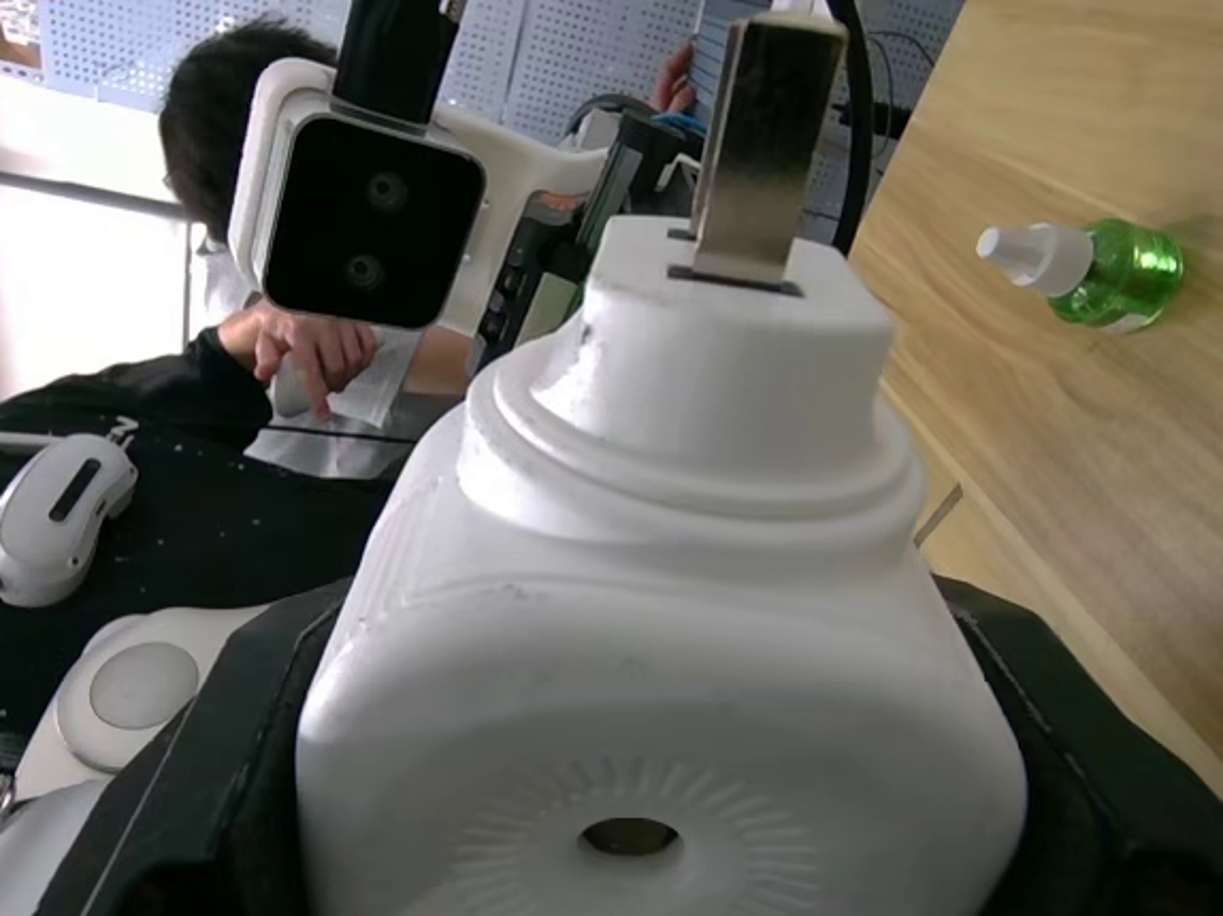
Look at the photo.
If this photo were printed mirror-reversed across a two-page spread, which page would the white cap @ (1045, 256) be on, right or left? left
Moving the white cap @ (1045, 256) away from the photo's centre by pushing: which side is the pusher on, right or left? left
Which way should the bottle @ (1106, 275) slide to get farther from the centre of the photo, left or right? right
